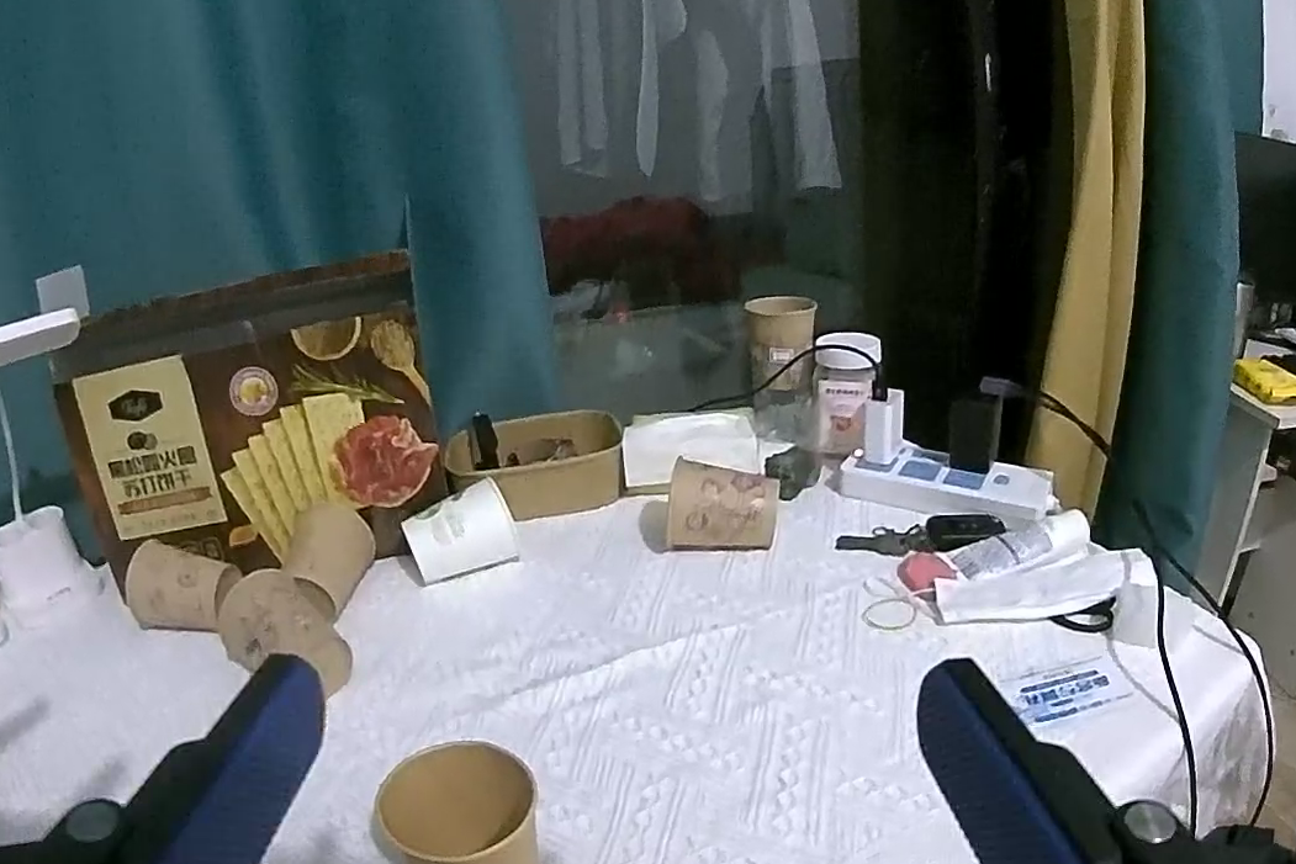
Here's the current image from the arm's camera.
> Would the white cup at (470, 530) turn out narrow enough for fingers spreading to 7 inches? Write 1 for yes and 0 for no.
1
> Hey, can you tell me whether the plain kraft paper cup at (456, 807) is closer to the camera or farther from it than the white cup at (470, 530)?
closer
> To place the plain kraft paper cup at (456, 807) at the white cup at (470, 530), would a person move it down or up in the picture?
up
